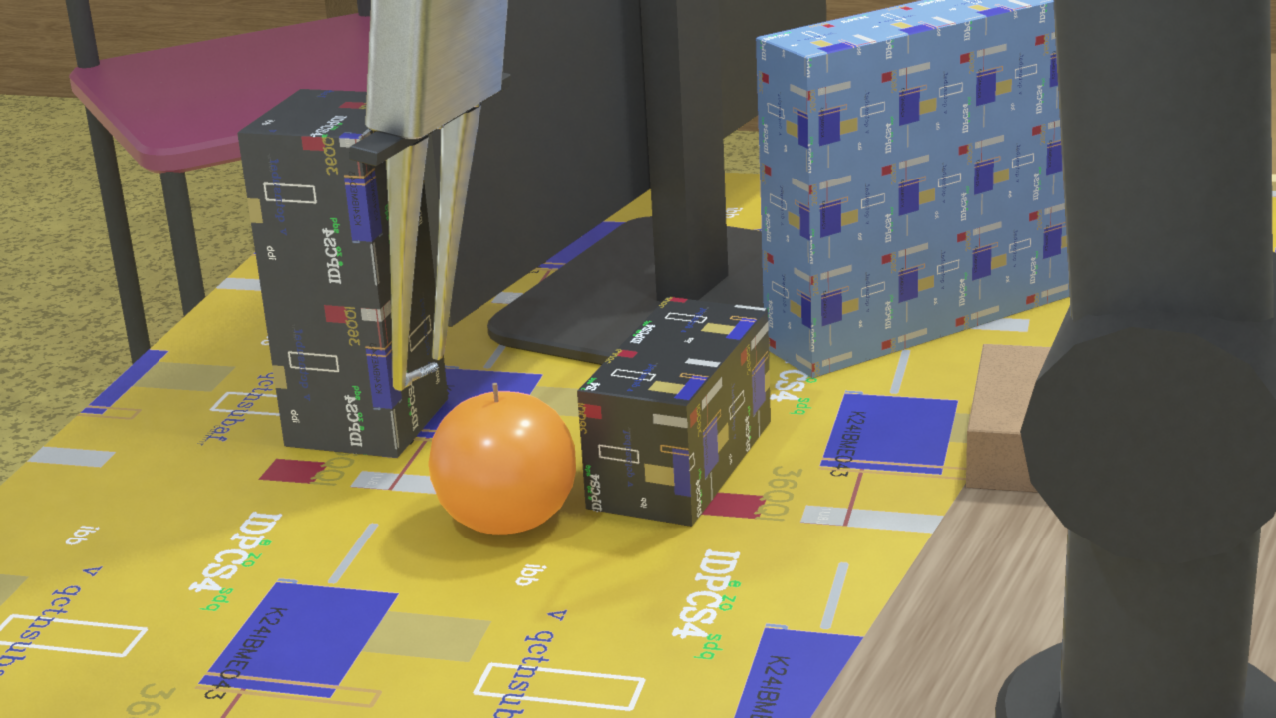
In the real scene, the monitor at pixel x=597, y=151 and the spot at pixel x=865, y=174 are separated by 16.2 centimeters, point to point.
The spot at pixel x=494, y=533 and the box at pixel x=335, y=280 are 17.3 centimeters apart.
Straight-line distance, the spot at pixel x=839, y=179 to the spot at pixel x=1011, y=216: 14.1 centimeters.
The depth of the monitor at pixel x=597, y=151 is 117.2 centimeters.
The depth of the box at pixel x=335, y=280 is 107.2 centimeters.
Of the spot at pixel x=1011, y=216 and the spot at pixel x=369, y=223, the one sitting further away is the spot at pixel x=1011, y=216.
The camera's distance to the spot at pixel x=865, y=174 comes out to 114.1 centimeters.
